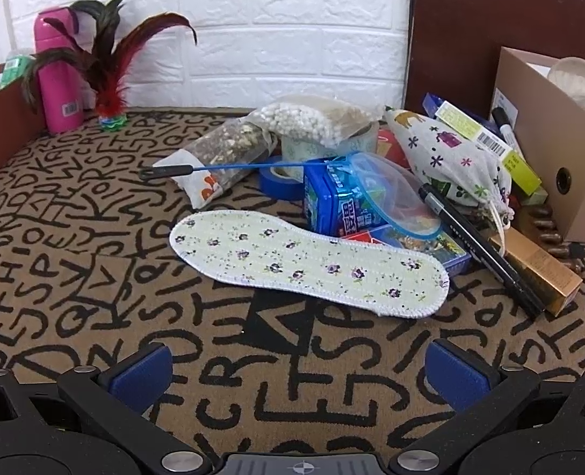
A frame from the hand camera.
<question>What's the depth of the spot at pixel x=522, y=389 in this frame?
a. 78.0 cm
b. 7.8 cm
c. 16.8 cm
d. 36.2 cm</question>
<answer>b.</answer>
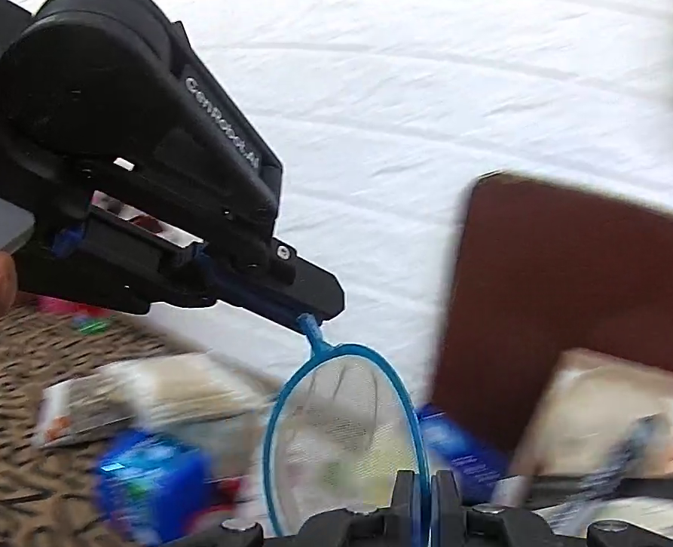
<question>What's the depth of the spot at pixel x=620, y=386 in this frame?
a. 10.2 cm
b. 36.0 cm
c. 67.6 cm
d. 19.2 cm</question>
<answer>b.</answer>
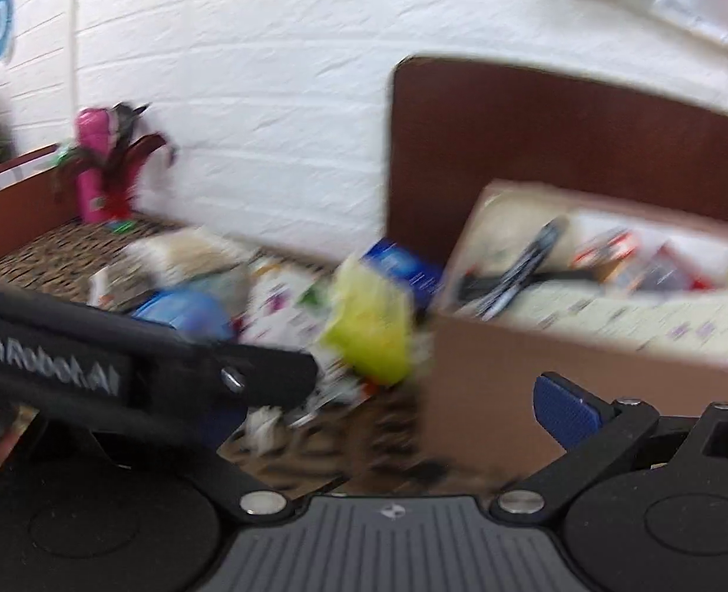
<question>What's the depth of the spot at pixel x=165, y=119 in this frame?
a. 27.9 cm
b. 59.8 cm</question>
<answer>b.</answer>
